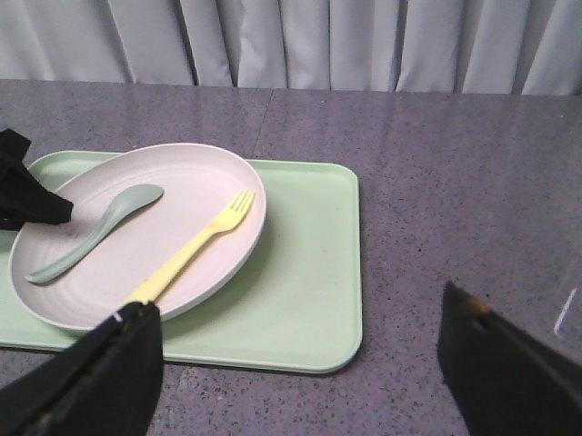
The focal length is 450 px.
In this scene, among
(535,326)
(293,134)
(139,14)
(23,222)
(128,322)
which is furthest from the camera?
(139,14)

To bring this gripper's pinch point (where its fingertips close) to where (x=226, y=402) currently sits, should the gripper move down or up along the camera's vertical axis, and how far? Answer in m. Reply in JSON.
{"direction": "down", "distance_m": 0.101}

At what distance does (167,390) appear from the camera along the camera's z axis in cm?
31.5

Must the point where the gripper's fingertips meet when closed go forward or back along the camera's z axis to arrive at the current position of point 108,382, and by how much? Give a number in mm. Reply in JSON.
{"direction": "back", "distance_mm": 28}

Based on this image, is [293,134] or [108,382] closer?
[108,382]

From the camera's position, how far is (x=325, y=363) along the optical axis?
32.6 centimetres

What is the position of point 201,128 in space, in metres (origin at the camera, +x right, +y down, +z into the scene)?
(-0.119, -0.109, 0.618)

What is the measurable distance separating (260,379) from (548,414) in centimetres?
27.4

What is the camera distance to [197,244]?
1.372 ft

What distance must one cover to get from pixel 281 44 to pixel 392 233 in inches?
15.23

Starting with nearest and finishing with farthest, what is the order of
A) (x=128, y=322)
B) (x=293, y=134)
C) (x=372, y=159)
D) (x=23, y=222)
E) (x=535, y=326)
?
(x=128, y=322) → (x=535, y=326) → (x=23, y=222) → (x=372, y=159) → (x=293, y=134)

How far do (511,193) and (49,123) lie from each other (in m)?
0.601

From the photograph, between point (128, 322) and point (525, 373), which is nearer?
point (525, 373)

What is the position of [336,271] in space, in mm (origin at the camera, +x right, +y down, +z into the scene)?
(43, 57, 398)

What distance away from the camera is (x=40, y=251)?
1.312 feet

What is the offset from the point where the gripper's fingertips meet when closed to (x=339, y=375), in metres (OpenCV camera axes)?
(0.034, 0.088, 0.205)

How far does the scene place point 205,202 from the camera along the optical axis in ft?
1.542

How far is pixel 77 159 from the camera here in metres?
0.547

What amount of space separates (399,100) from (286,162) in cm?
25.4

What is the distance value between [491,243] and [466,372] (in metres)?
0.363

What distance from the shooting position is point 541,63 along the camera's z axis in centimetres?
65.9

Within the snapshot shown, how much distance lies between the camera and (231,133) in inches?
23.85

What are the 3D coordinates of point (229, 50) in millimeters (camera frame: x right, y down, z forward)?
(-92, -248, 710)

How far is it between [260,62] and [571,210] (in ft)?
1.543

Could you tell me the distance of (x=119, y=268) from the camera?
0.398 m

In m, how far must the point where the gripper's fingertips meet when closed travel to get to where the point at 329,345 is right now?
0.235

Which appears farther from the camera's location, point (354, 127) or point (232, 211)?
point (354, 127)
